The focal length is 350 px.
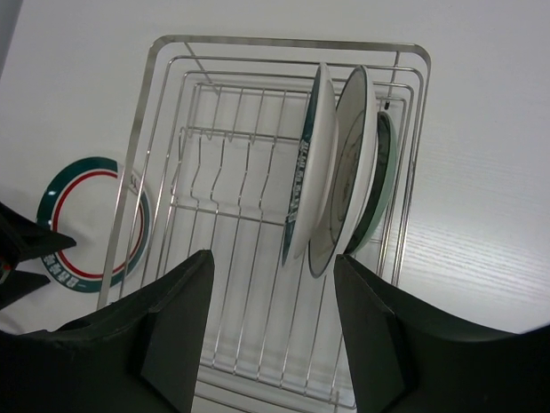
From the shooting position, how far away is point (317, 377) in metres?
0.42

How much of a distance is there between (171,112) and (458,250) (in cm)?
42.4

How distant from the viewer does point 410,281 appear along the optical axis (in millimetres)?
408

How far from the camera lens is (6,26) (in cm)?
61.5

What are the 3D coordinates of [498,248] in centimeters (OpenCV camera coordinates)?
(25.3, 4.7, 39.0)

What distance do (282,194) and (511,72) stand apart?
309 millimetres

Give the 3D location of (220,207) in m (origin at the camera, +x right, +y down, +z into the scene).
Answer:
(-0.074, 0.001, 0.476)

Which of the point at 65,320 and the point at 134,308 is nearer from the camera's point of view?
the point at 134,308

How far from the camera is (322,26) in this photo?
18.47 inches

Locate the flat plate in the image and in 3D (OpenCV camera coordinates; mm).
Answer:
(83,219), at (-291, 20, 530)

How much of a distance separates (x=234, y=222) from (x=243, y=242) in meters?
0.03

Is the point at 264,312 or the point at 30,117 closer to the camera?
the point at 264,312

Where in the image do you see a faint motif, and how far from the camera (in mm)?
(346,170), 270 mm

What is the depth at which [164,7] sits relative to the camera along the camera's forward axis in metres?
0.54

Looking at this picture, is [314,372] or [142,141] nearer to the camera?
[314,372]

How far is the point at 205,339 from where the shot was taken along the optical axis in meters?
0.46

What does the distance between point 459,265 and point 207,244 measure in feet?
1.03

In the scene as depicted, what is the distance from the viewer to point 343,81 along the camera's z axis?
1.474 feet

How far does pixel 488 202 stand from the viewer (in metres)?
0.40
